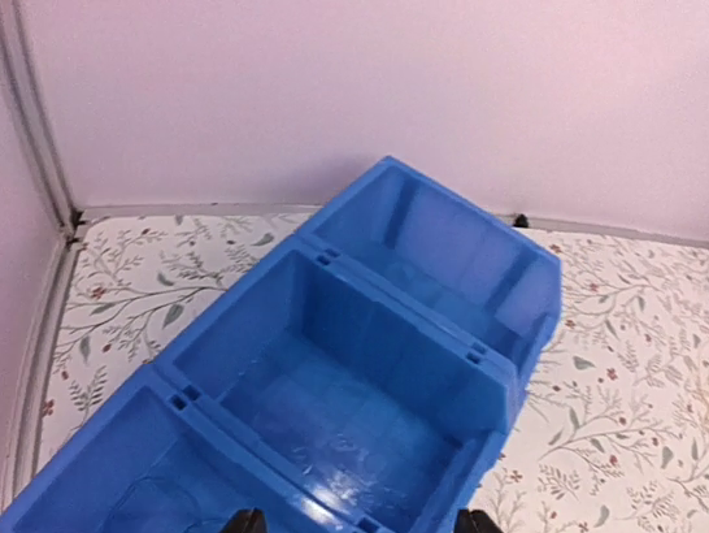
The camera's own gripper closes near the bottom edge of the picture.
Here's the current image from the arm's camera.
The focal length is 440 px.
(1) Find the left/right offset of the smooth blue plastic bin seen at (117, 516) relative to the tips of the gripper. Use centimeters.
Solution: left: 19.3
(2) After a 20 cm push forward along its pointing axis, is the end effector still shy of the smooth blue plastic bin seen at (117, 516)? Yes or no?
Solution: No
